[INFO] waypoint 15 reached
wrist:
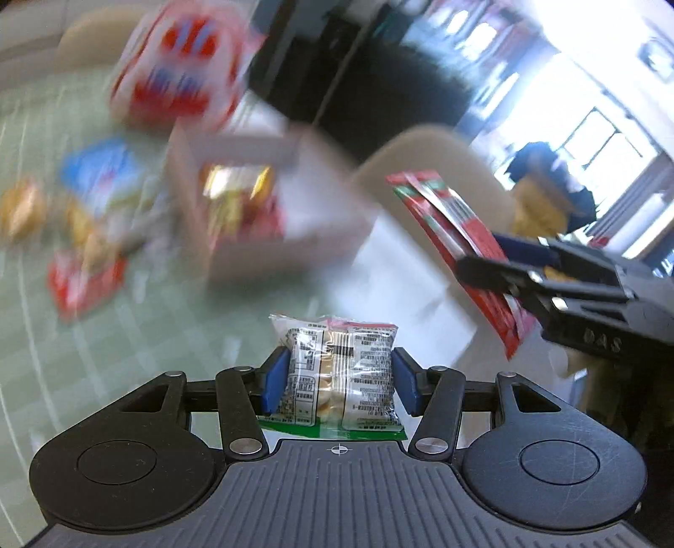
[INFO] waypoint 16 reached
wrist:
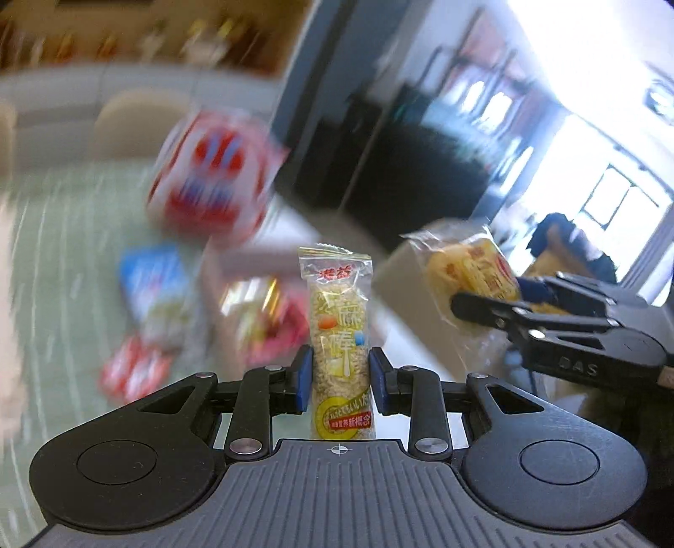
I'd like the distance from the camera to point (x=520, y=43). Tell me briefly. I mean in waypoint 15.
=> The image puts point (x=520, y=43) at a depth of 8 feet.
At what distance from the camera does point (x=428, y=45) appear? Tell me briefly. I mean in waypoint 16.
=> The image puts point (x=428, y=45) at a depth of 6 feet.
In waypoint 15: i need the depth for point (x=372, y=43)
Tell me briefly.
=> Point (x=372, y=43) is at a depth of 6 feet.
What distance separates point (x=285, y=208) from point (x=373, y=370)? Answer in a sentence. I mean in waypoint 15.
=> The vector from point (x=285, y=208) to point (x=373, y=370) has a length of 1 foot.
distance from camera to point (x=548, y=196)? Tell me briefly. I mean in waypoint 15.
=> Point (x=548, y=196) appears at a camera distance of 6 feet.
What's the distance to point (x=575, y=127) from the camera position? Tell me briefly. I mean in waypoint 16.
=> The z-distance from the camera to point (x=575, y=127) is 9 feet.
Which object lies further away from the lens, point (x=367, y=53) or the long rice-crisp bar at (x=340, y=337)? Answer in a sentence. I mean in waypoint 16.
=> Of point (x=367, y=53) and the long rice-crisp bar at (x=340, y=337), the one farther from the camera is point (x=367, y=53).
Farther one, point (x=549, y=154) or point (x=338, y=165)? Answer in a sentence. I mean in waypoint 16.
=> Comparing point (x=549, y=154) with point (x=338, y=165), the object at greater depth is point (x=549, y=154).
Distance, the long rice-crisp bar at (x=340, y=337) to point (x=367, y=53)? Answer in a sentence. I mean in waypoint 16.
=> The Euclidean distance from the long rice-crisp bar at (x=340, y=337) to point (x=367, y=53) measures 10 feet.
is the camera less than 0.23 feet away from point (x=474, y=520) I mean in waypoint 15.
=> Yes
